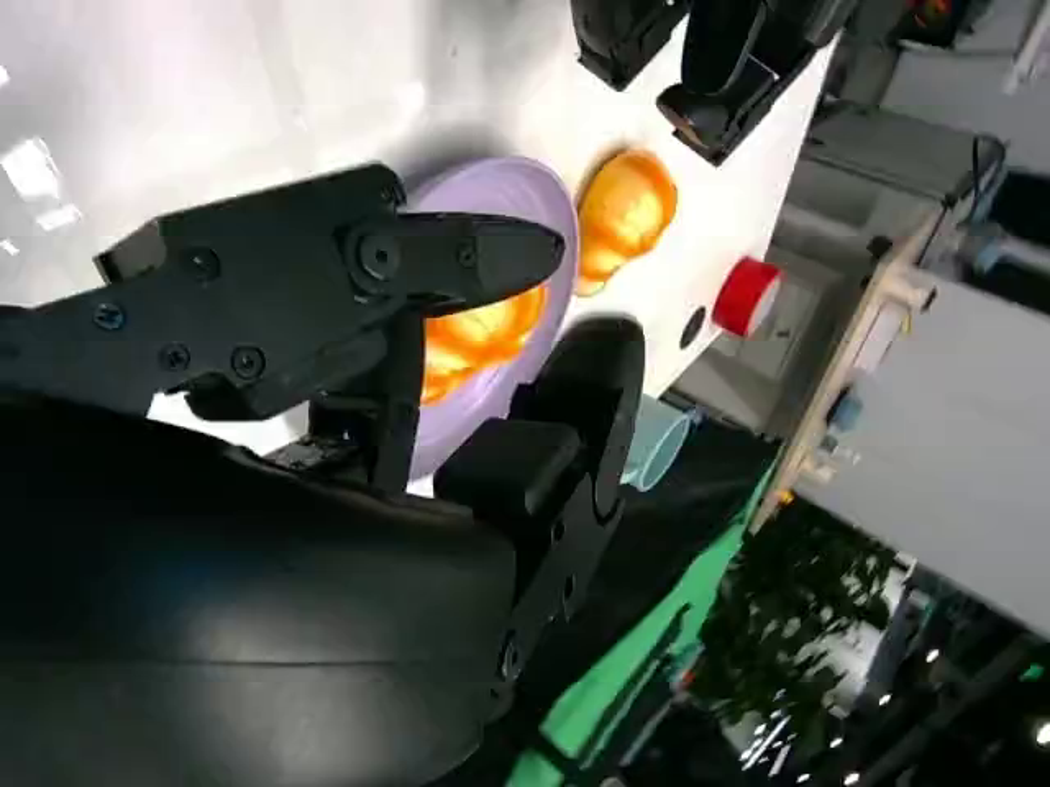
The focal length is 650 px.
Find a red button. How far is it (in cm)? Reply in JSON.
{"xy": [748, 297], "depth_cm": 75.6}
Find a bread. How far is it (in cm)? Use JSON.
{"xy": [476, 335], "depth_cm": 32.3}
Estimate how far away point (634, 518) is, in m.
1.070
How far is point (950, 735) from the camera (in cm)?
417.2
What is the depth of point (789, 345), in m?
1.989
